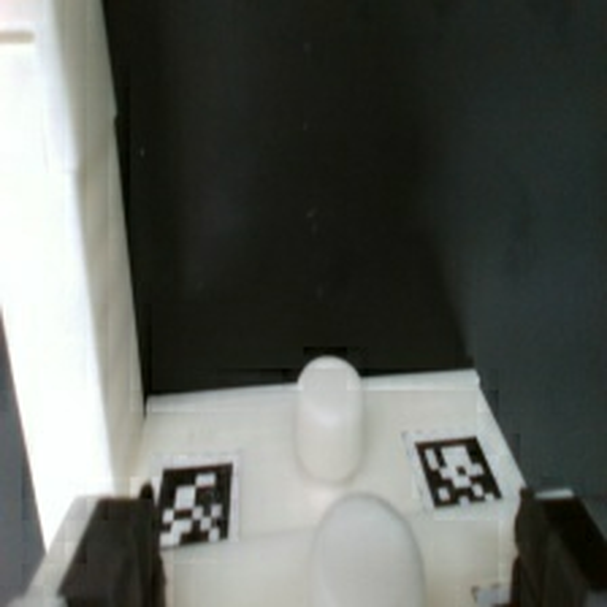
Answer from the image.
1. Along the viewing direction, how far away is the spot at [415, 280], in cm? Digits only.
14.2
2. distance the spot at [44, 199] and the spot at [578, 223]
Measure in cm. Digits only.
15.6
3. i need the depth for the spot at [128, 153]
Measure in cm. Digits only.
12.2
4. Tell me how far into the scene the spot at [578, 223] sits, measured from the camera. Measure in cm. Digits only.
14.3
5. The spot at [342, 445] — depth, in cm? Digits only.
11.8
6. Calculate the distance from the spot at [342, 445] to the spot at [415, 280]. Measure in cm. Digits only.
4.5
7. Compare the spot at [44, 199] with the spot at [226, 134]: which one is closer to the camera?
spot at [44, 199]
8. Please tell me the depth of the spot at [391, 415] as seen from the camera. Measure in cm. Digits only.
14.0
